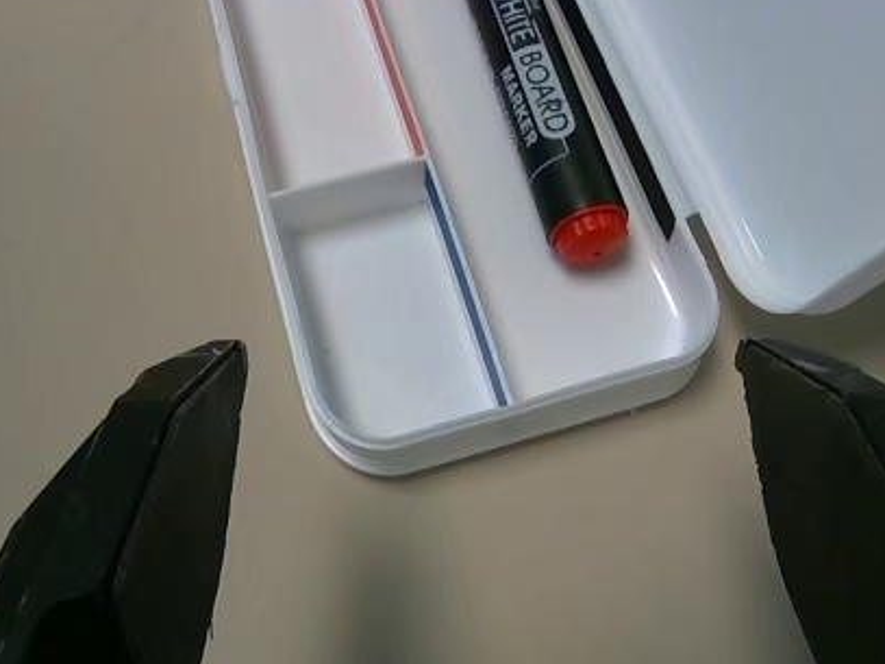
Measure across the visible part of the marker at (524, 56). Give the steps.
Actual span ≈ 1.7 cm
Opposite edges: (491, 68), (559, 44)
Span in the image = √((559 - 491)² + (68 - 44)²) = 72 px
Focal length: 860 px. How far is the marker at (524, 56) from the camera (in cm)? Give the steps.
Depth = focal length × actual span / span in the image = 860 × 1.7 / 72 = 20.3 cm
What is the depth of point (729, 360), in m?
0.19
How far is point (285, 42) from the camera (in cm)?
21.6
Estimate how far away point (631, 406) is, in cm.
18.0
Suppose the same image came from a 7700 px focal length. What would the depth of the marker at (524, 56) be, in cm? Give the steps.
Depth = focal length × actual span / span in the image = 7700 × 1.7 / 72 = 181.8 cm
